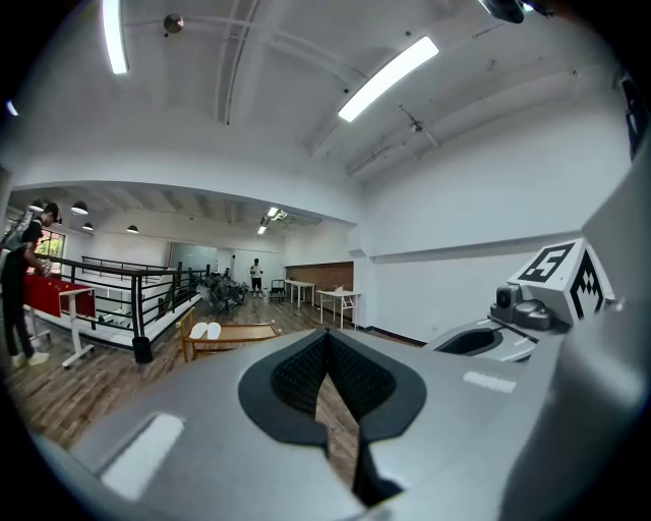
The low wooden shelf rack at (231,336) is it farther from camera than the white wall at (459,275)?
no
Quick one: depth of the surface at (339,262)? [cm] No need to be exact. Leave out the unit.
388
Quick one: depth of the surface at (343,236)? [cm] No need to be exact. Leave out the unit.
379
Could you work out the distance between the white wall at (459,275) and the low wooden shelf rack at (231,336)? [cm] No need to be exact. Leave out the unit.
257
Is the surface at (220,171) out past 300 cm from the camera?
no
